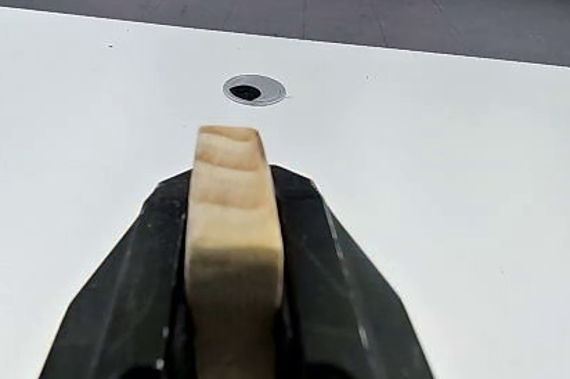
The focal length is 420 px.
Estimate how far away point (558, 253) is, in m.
0.249
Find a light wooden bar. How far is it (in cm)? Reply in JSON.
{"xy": [230, 159], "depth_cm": 7.8}
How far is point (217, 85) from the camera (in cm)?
39.3
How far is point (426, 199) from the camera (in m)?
0.281
